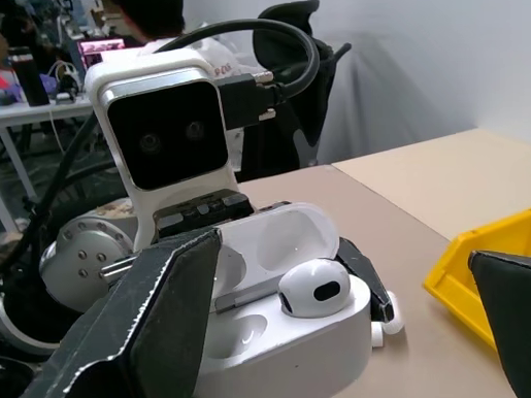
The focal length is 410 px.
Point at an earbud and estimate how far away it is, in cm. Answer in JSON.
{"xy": [313, 291], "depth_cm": 10.7}
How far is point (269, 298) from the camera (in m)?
0.126
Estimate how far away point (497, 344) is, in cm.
9.1
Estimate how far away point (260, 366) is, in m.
0.101
